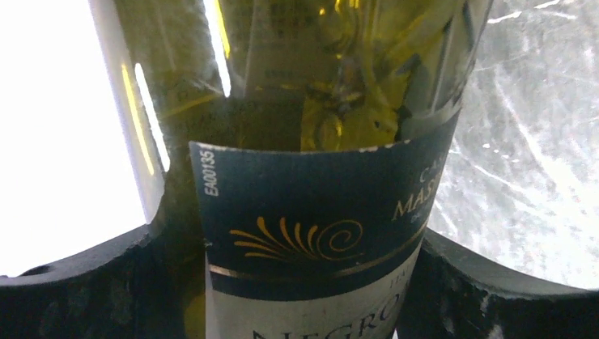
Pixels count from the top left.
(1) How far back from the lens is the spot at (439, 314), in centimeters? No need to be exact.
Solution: 8 cm
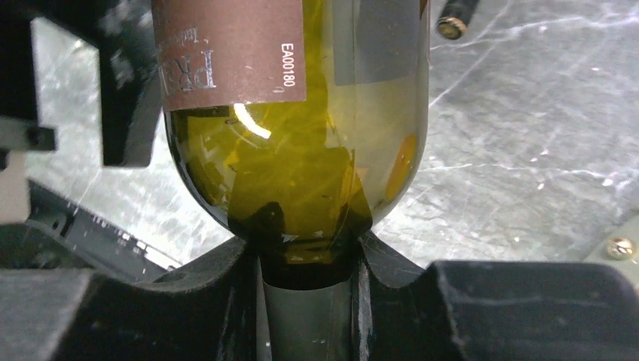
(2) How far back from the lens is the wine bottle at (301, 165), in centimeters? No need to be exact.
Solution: 8 cm
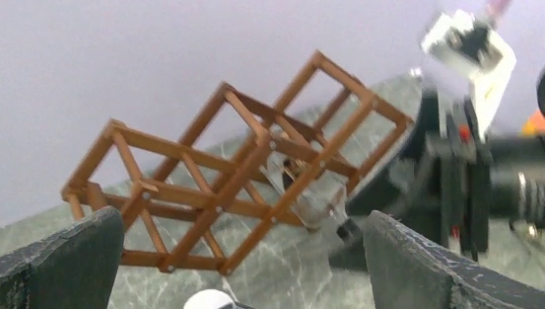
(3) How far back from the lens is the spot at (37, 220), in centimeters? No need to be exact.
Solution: 70 cm
